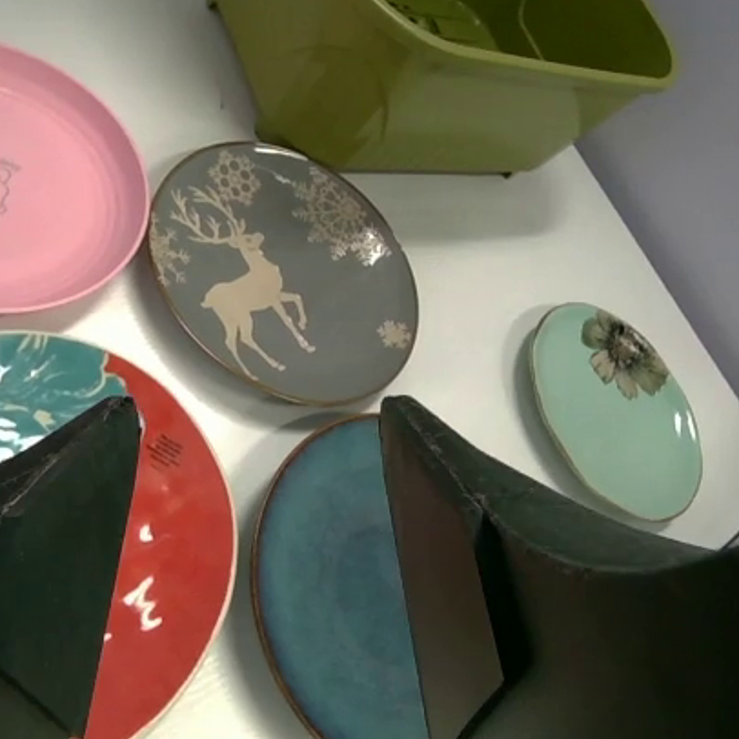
Align with the dark teal plate @ <324, 576>: left or right? Return JSON.
=> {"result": "right"}
how far in front of the tool tip is the dark teal plate @ <324, 576>, along the approach
I need it in m. Return JSON.
=> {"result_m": 0.070}
